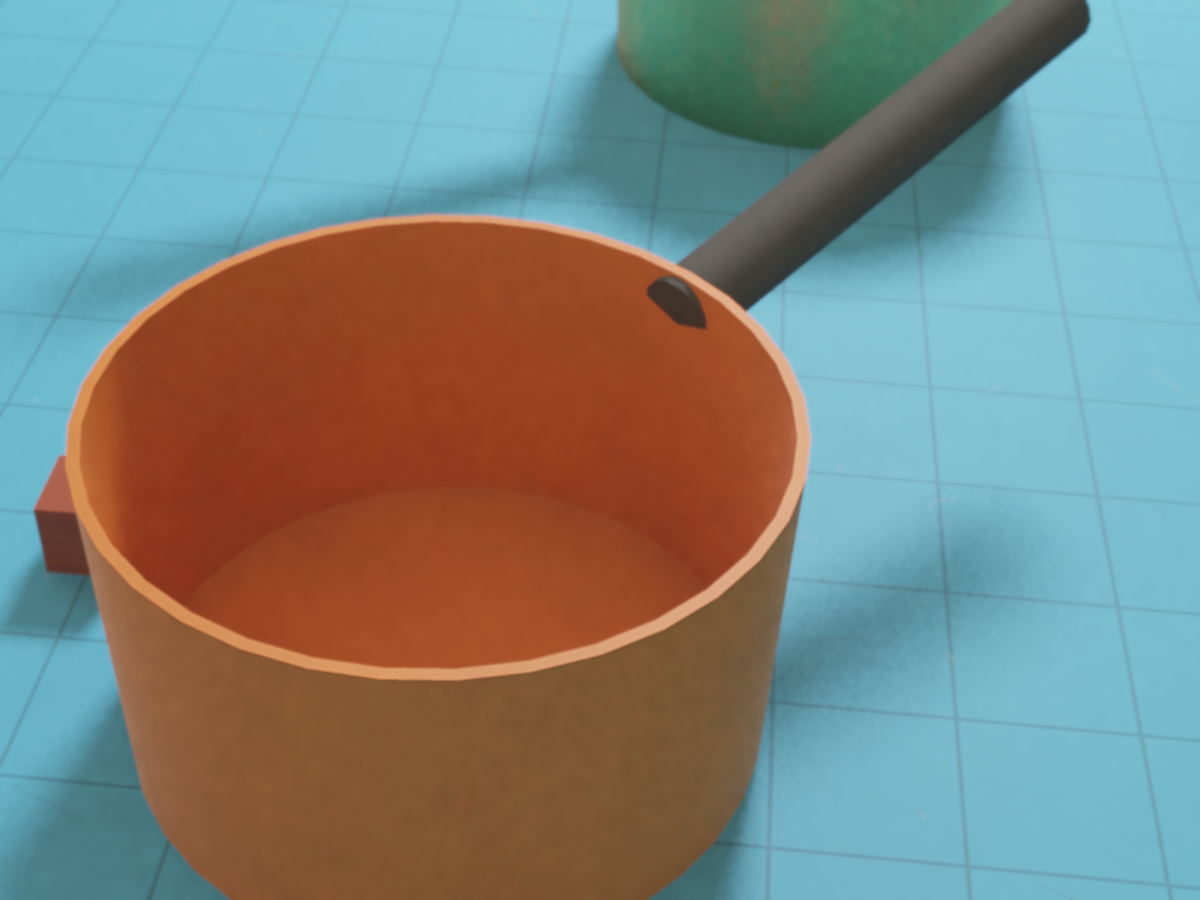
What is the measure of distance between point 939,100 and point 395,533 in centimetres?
19.7

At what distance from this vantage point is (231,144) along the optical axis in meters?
0.70

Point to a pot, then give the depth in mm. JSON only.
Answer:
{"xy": [474, 529], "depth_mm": 526}

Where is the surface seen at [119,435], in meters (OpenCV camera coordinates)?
(-0.117, -0.004, 0.443)

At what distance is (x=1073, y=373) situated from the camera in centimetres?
60.1

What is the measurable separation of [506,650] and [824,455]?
0.13 metres

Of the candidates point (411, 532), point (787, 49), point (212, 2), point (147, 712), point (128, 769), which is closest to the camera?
point (147, 712)

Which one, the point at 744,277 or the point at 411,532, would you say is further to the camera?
the point at 411,532

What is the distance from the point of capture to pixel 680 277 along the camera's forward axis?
1.536 feet

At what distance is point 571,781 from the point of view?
386mm

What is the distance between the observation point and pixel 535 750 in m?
0.38

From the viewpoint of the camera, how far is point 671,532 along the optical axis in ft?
1.69

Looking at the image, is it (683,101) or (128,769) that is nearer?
(128,769)

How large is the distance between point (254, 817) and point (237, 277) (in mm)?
144

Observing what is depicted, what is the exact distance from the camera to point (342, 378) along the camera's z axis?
1.662 ft

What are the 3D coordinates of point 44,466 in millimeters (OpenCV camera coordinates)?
(-167, 5, 547)

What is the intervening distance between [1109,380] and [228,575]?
0.29 m

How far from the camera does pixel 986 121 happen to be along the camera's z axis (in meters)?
0.73
